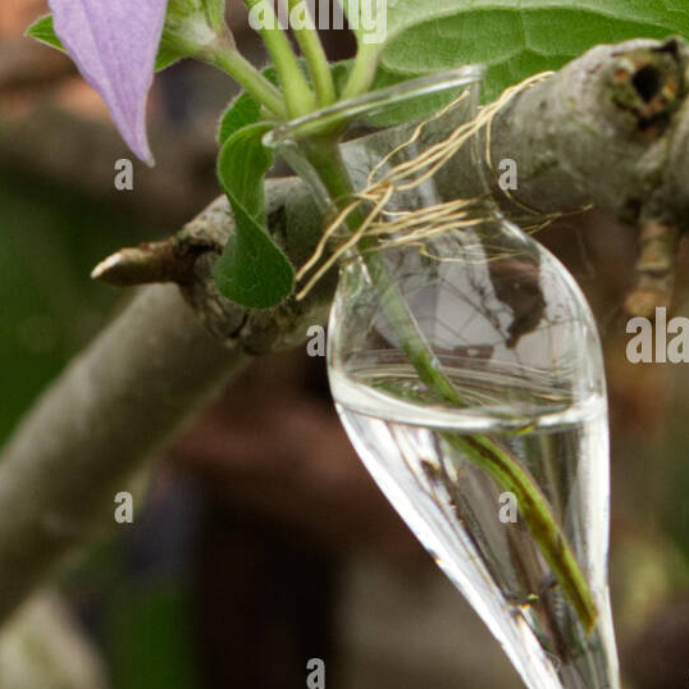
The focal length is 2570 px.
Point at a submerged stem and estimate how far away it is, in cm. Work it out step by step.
Location: (450, 393)
Edge pixels: (306, 147), (596, 621)
Size in pixels = √((596 - 306)² + (621 - 147)²) = 556 px
True size ≈ 7.8 cm
Distance from the camera = focal length × true size / size in pixels = 2570 × 7.8 / 556 = 36.1 cm
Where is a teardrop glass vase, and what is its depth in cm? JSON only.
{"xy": [475, 396], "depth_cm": 36.0}
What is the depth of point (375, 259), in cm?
37.0
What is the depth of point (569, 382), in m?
0.361
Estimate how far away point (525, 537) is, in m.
0.361
